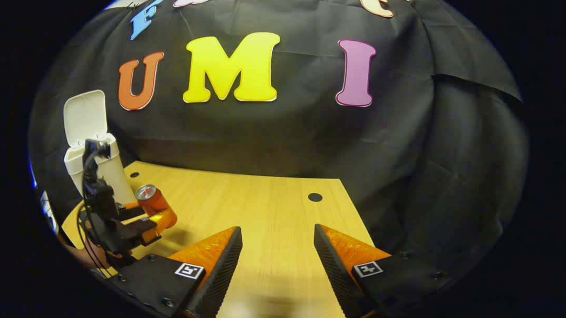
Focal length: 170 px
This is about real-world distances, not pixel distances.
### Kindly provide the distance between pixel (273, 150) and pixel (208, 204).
approx. 33.3 centimetres

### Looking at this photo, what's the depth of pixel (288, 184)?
approx. 67.8 centimetres

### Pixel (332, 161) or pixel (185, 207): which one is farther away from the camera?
pixel (332, 161)

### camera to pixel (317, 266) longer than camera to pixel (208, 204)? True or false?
false

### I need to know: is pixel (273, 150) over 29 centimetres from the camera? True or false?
true

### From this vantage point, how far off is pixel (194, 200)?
approx. 51.4 centimetres

